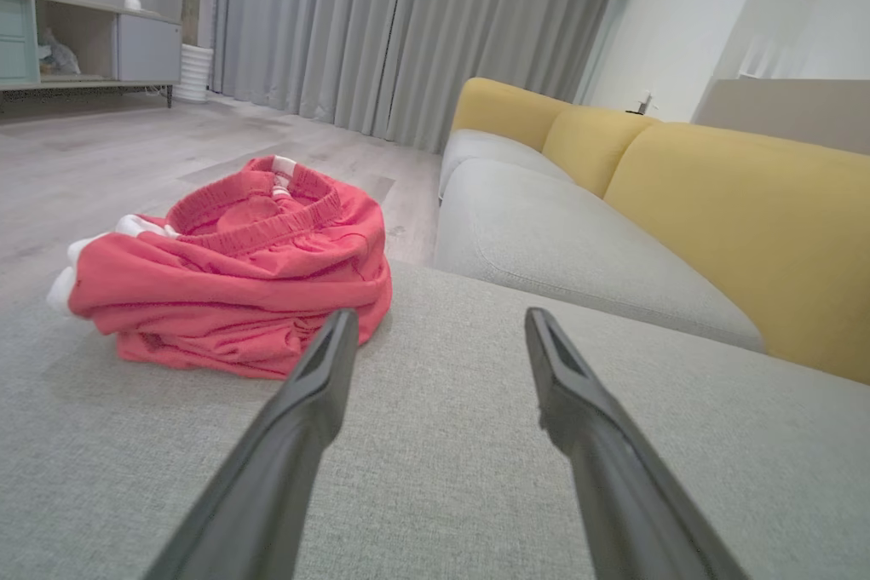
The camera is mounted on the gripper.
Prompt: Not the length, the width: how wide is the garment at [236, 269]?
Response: about 0.194 m

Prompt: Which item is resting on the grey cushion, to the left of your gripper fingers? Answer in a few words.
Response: A crumpled red-pink garment

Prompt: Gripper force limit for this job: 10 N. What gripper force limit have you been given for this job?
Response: The gripper force limit for this job is 10 N.

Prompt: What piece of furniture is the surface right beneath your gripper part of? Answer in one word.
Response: Sofa

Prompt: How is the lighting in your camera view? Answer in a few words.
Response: Bright, soft and even

